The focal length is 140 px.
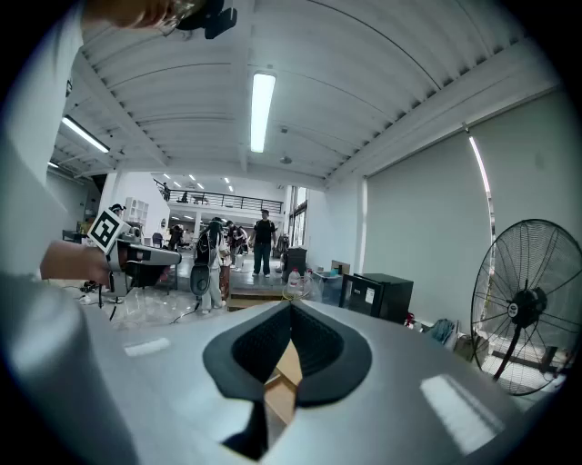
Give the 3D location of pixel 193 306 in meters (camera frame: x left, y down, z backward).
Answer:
(1.670, 1.323, -1.860)

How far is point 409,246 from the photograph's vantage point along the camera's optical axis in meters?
1.348

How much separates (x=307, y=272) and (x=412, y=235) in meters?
2.023

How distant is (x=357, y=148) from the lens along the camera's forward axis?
1.935 metres

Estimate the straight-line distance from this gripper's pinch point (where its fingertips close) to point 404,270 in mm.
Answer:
1947

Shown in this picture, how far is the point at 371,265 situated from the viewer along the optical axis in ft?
6.252

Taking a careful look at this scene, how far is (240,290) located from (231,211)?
4059 mm

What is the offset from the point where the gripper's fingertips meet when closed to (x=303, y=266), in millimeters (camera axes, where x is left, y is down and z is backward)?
(-315, 890, -3266)

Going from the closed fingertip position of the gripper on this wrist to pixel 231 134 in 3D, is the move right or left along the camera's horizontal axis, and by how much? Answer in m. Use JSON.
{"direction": "left", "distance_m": 0.933}

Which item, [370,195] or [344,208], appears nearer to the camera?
[370,195]

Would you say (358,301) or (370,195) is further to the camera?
(370,195)

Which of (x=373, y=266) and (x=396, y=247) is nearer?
(x=396, y=247)

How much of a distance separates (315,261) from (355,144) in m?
2.743

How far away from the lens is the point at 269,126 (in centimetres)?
167.0

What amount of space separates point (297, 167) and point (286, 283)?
8.946 feet

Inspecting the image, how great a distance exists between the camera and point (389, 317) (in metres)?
0.766

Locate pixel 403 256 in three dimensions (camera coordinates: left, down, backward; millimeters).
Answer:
(-1403, 343, -1414)

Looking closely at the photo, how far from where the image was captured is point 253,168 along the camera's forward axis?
2.754 metres

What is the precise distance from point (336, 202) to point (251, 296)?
2.584 metres

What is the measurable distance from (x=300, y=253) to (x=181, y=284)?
9.305ft

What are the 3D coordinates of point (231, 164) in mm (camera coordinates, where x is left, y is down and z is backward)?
(1273, -1379, -2634)

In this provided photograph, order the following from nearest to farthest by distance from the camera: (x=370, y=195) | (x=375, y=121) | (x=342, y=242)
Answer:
(x=375, y=121) → (x=370, y=195) → (x=342, y=242)

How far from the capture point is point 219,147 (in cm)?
211.3

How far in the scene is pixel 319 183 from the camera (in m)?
3.188

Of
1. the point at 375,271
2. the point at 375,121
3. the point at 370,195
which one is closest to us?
the point at 375,121

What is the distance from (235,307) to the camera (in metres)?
2.057

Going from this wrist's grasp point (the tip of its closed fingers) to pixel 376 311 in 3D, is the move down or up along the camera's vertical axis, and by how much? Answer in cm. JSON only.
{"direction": "down", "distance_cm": 50.1}
